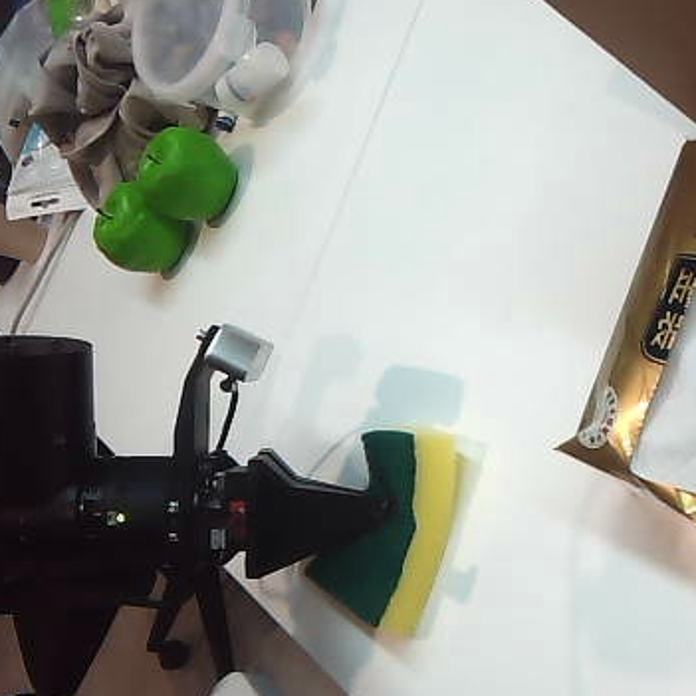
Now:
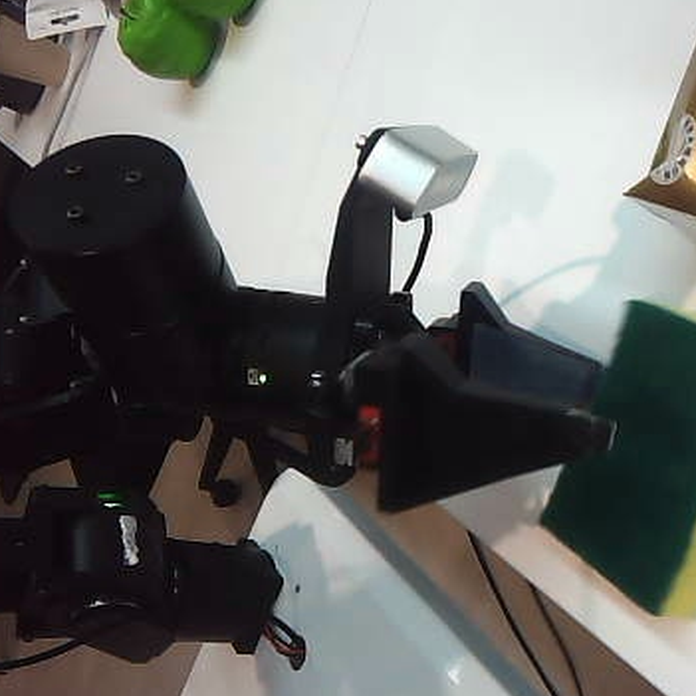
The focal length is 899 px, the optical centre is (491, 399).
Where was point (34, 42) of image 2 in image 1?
[13, 222]
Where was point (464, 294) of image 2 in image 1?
moved
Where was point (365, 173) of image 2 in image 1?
moved
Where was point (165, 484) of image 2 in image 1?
[111, 645]
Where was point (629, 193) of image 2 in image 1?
[559, 448]
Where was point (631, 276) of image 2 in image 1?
[567, 510]
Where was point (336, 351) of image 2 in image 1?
moved
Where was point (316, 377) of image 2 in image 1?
moved
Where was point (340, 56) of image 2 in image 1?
[303, 268]
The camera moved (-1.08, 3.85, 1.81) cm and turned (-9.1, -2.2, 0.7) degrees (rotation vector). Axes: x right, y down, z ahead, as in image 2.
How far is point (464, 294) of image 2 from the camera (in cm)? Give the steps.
Match in image 1: it moved, so can't triangulate
Depth ≈ 39.4 cm
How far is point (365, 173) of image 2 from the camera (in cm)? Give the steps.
Match in image 1: it moved, so can't triangulate
Depth ≈ 30.7 cm
